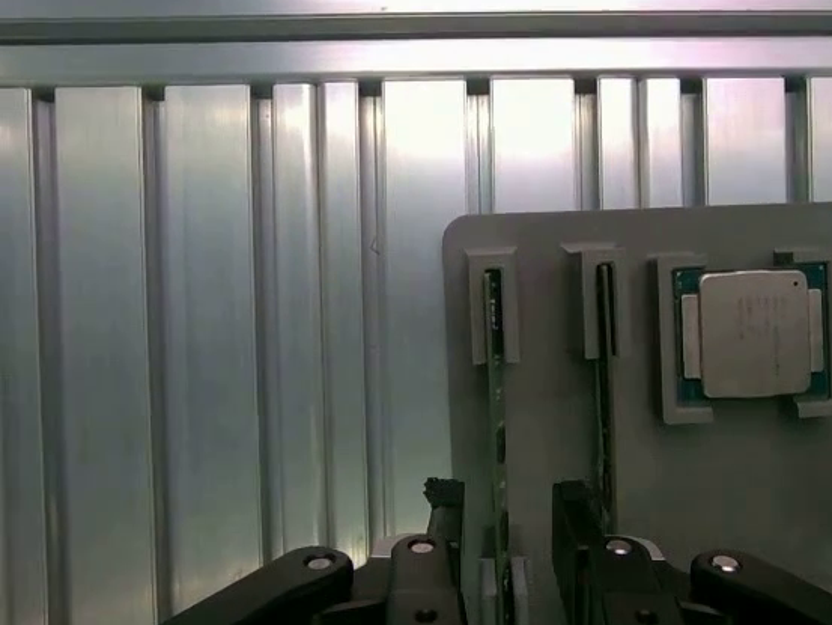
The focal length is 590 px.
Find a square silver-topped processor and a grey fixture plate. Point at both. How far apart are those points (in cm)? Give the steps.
Square silver-topped processor: at (754, 312), depth ≈ 20.0 cm
Grey fixture plate: at (771, 482), depth ≈ 21.4 cm
Offset across the image ≈ 6.4 cm
Depth offset = 21.4 - 20.0 = 1.4 cm
Total distance = √(offset across the image² + depth offset²) = √(6.4² + 1.4²) = 6.6 cm
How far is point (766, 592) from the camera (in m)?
0.09
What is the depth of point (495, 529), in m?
0.20
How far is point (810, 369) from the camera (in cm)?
20.1
